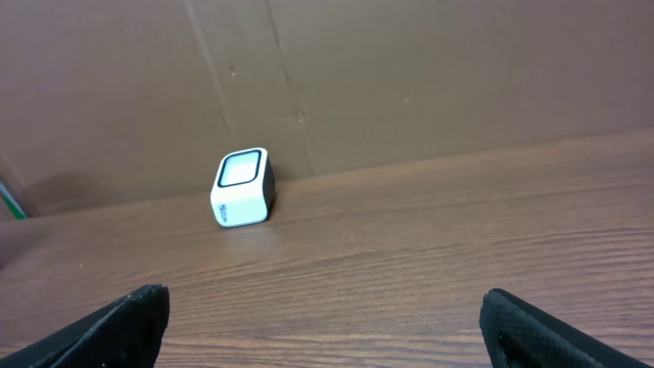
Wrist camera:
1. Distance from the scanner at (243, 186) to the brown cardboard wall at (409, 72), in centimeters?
Roughly 32.9 centimeters.
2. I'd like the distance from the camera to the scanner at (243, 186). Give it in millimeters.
Roughly 527 millimeters.
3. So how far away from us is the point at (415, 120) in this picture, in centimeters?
Roughly 58.1 centimeters.
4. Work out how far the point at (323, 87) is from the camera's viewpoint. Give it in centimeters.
Roughly 58.4 centimeters.
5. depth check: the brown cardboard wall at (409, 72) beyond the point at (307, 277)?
Yes.
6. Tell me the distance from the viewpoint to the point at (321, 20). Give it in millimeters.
Roughly 538 millimeters.
